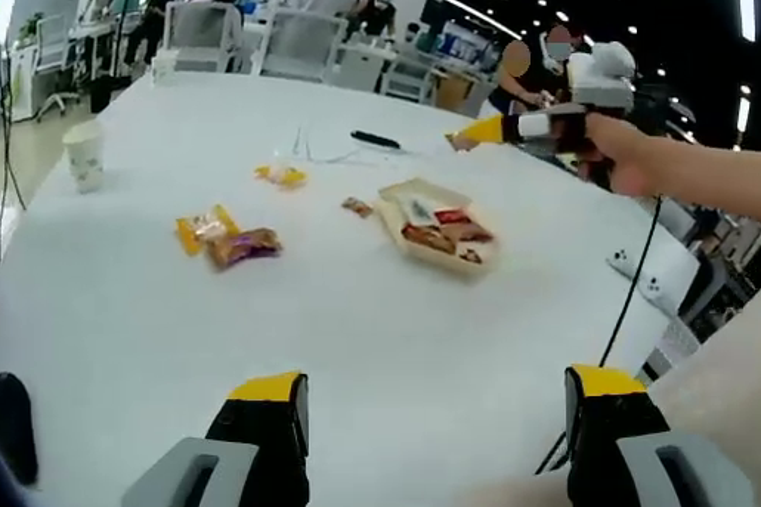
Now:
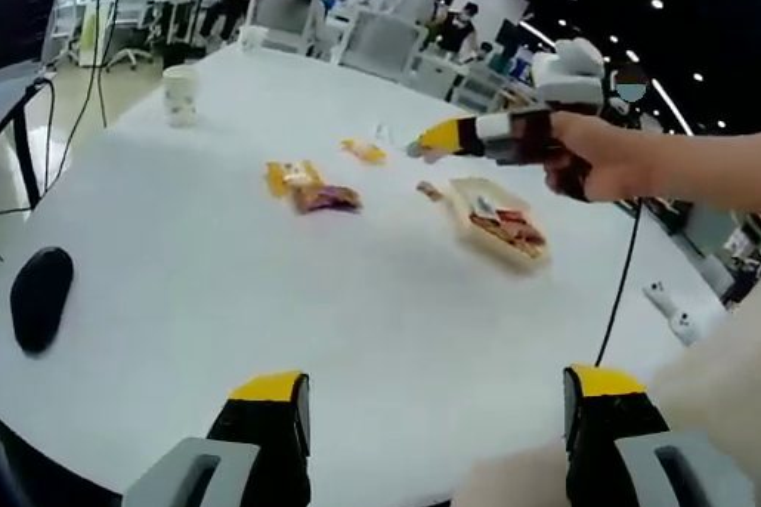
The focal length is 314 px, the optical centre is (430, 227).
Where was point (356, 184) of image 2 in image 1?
[275, 218]
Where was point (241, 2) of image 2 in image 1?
[161, 22]
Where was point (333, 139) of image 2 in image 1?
[248, 168]
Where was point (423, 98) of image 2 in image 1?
[349, 94]
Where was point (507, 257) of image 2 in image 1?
[452, 267]
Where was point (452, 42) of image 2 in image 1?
[377, 26]
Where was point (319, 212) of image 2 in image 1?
[238, 264]
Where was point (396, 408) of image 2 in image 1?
[357, 474]
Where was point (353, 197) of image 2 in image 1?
[272, 239]
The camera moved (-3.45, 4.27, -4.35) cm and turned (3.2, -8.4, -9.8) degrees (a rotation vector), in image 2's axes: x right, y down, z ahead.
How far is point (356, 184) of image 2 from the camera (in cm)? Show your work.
Same point in image 1: (275, 218)
Lens distortion: too large to triangulate
Estimated depth: about 44.8 cm
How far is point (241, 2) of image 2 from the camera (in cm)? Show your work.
Same point in image 1: (161, 22)
Lens distortion: too large to triangulate
Estimated depth: about 270.0 cm
